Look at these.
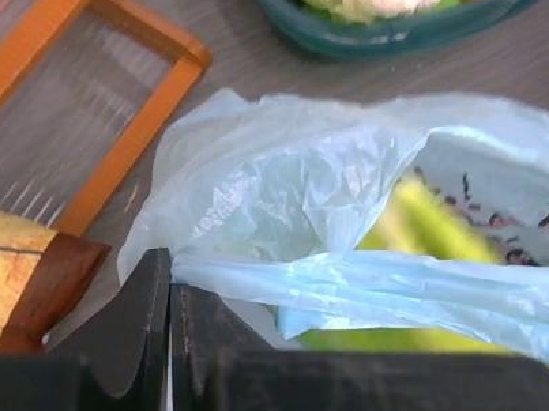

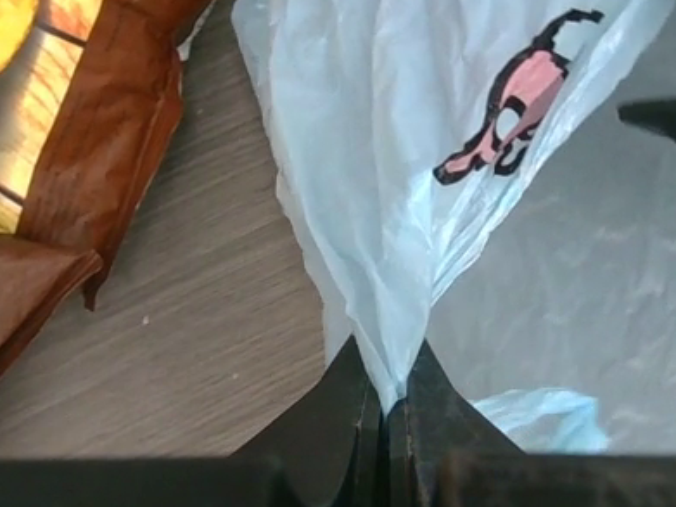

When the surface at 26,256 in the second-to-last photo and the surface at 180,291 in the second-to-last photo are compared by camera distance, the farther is the surface at 26,256 in the second-to-last photo.
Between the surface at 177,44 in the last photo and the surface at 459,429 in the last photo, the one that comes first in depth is the surface at 459,429 in the last photo.
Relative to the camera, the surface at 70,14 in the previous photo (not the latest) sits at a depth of 0.299 m.
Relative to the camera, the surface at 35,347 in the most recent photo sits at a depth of 0.331 m.
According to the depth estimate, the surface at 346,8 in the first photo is 0.403 m from the camera.
